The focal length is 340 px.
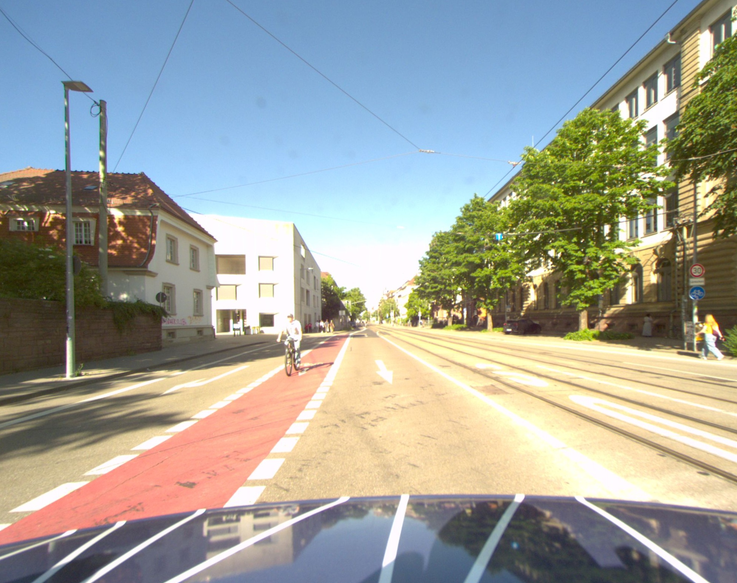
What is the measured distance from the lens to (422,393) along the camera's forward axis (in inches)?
292

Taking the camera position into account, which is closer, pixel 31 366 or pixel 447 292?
pixel 31 366

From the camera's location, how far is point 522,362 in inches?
467

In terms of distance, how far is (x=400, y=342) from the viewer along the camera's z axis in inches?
940

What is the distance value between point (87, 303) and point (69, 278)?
3.68 metres

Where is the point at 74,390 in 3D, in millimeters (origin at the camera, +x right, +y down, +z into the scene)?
(-7857, 2740, 9964)

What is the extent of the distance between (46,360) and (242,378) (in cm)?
756

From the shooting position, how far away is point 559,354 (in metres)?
13.9

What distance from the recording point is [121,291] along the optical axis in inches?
793

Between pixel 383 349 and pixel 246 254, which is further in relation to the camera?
pixel 246 254

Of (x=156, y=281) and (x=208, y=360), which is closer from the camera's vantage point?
(x=208, y=360)

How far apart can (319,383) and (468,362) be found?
5.92 meters

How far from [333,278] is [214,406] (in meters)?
71.0

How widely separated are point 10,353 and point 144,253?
9.68 metres

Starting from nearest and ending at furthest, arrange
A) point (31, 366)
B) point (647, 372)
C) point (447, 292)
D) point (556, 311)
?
point (647, 372) < point (31, 366) < point (556, 311) < point (447, 292)

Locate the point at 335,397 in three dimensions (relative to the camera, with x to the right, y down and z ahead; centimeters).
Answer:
(-68, 237, 747)

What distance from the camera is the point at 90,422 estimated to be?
21.9 ft

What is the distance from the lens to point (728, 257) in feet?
54.3

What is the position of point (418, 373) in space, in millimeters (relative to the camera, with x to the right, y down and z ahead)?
(1577, 2524, 10115)

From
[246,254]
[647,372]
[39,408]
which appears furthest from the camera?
[246,254]

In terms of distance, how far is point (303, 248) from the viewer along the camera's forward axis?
52451mm

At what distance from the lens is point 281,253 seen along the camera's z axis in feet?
143

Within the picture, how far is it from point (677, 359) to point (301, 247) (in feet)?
142
